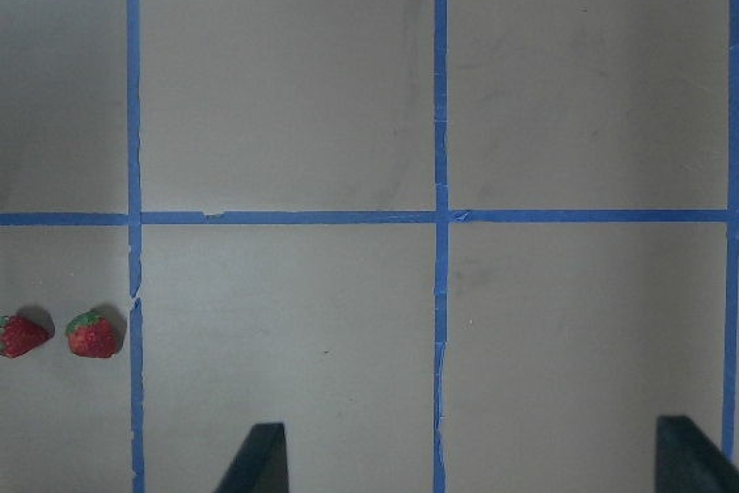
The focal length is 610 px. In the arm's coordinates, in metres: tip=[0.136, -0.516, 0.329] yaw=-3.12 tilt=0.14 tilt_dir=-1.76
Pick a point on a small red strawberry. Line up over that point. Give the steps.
Small red strawberry: pixel (21, 335)
Where the gripper would land: (429, 299)
Error right in the picture ≈ -0.312 m
Error up in the picture ≈ -0.018 m
Picture right, in the arm's axes = (cos(yaw), sin(yaw)) = (cos(-3.12), sin(-3.12)) = (-1.000, -0.022)
Picture up, in the arm's axes = (-sin(yaw), cos(yaw)) = (0.022, -1.000)
Move = error right * picture right + error up * picture up = -0.312 * (-1.000, -0.022) + (-0.018) * (0.022, -1.000) = (0.312, 0.025) m
Target = tip + move = (0.136, -0.516) + (0.312, 0.025) = (0.448, -0.491) m
Length of the move = sqrt(0.312^2 + 0.025^2) = 0.313 m
Lined up before moving (within 0.02 m)? 0.313 >= 0.02, so no
